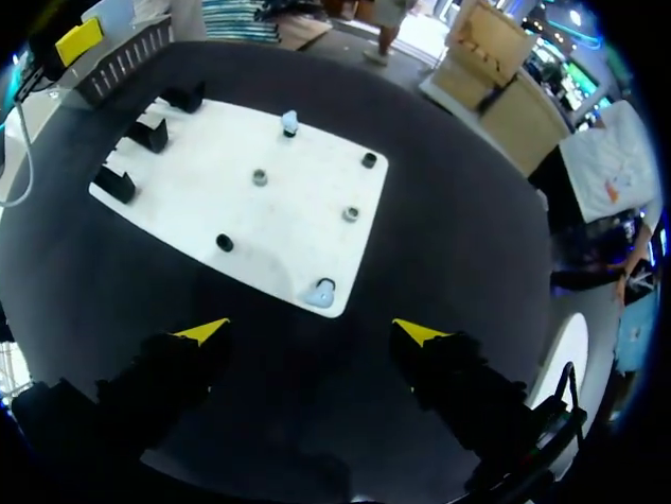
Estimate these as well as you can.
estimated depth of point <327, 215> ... 17.8 centimeters
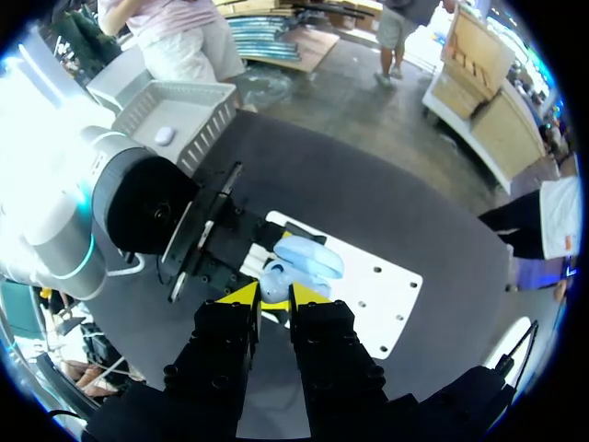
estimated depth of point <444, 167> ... 101.5 centimeters
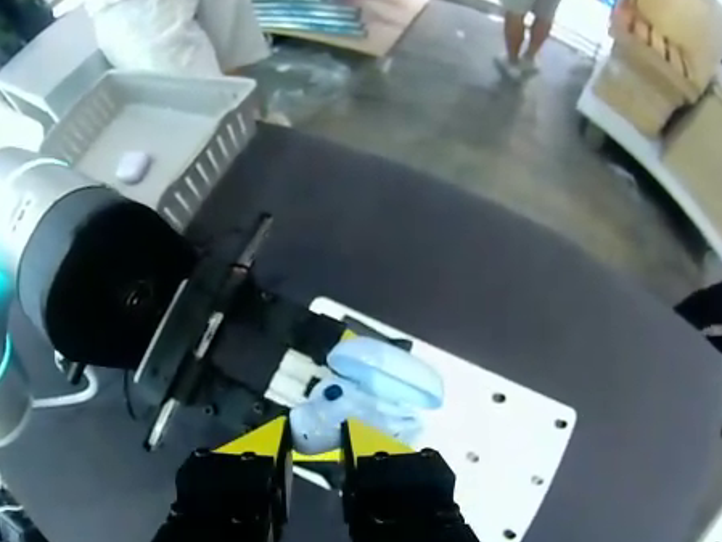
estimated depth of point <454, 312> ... 32.0 centimeters
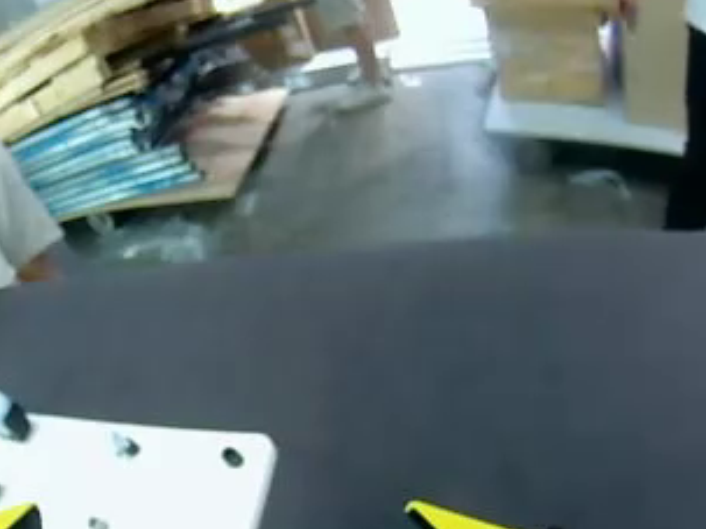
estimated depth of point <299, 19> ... 270.6 centimeters
